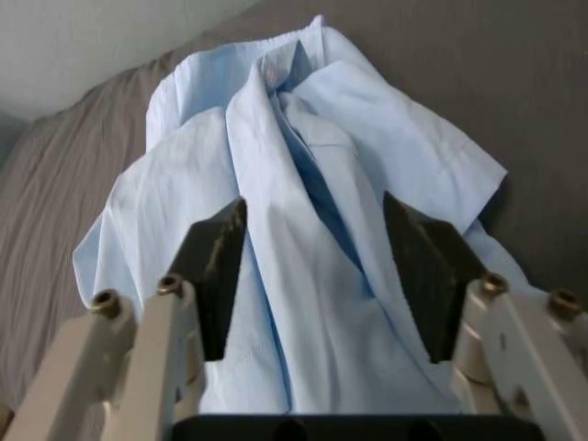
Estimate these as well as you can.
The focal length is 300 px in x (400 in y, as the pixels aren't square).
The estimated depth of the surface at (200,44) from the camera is 53.8 cm.
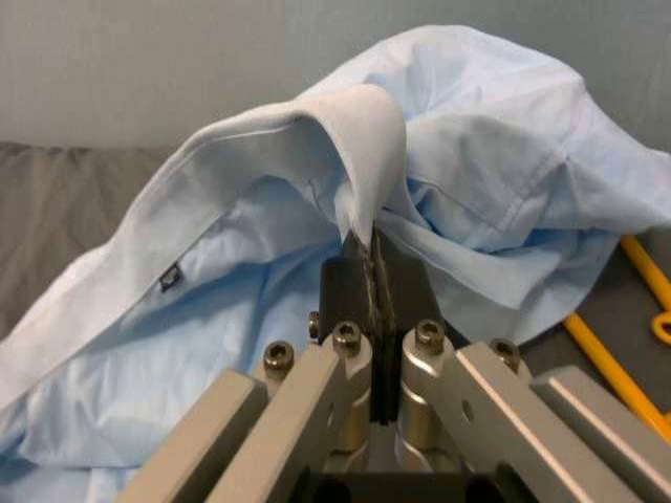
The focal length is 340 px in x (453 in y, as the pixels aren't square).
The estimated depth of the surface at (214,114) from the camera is 52.9 cm.
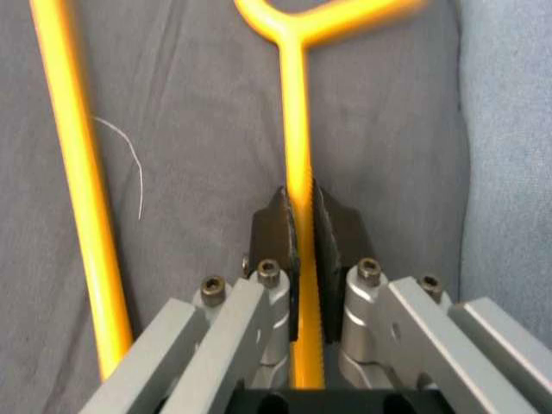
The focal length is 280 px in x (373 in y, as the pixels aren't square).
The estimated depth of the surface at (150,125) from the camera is 15.4 cm.
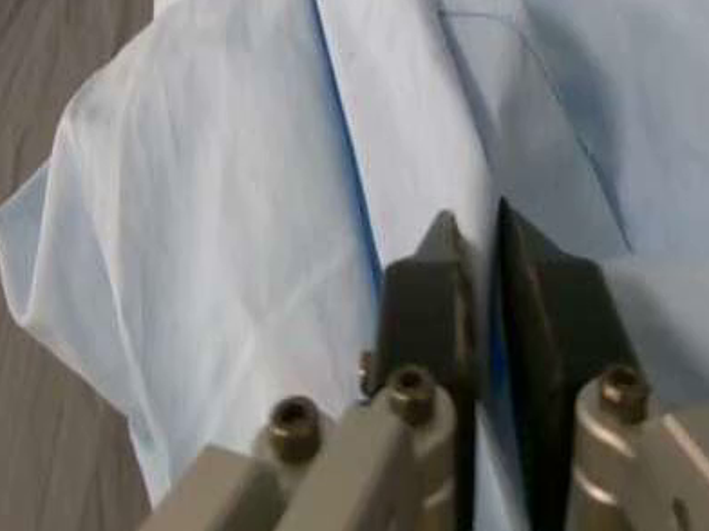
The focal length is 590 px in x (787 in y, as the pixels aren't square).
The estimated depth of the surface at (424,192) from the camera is 14.8 cm.
